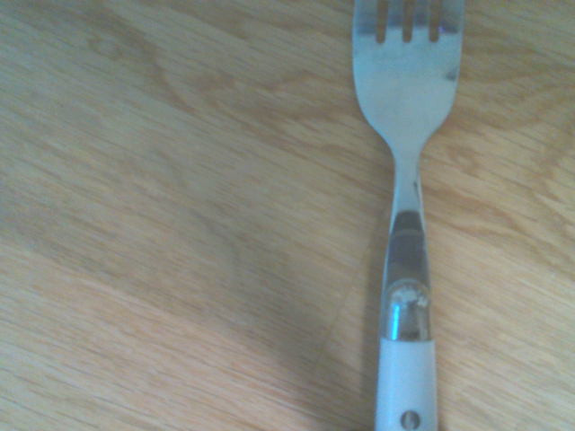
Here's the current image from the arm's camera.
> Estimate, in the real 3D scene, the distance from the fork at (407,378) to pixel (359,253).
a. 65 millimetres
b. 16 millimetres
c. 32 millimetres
c
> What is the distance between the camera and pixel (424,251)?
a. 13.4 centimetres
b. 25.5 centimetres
a
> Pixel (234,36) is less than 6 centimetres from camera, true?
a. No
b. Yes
a
